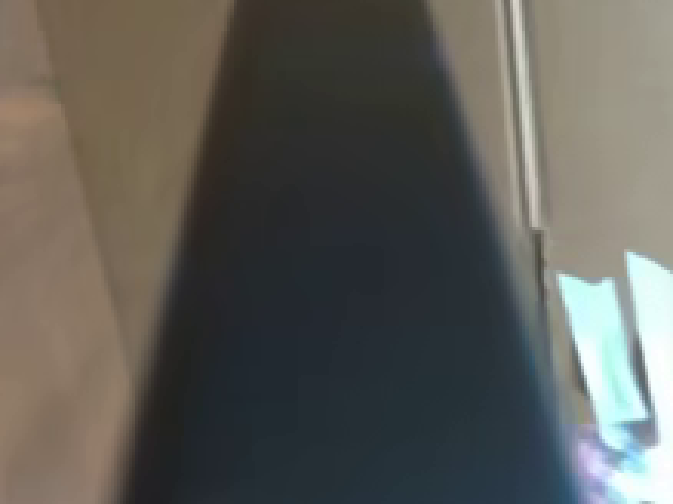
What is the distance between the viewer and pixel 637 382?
40.84 inches

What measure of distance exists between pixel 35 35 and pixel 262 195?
0.937 metres

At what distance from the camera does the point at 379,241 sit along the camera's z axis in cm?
6.5

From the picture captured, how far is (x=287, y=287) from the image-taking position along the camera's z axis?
6.1 cm

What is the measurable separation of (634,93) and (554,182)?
0.363 feet

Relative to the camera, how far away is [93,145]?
1.001 m

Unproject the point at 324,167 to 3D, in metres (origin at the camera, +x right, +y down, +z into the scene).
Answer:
(-0.001, -0.006, 0.072)

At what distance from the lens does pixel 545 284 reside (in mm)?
1011

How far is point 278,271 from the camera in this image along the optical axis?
6.2 cm

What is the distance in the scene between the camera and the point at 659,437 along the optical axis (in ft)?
3.471

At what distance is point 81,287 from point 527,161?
1.471ft

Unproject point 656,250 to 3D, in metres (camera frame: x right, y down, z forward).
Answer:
(0.317, -0.001, 0.991)

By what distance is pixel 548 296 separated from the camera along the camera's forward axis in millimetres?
1014

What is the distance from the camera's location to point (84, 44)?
970 millimetres

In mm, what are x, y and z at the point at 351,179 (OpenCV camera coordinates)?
(1, -5, 71)
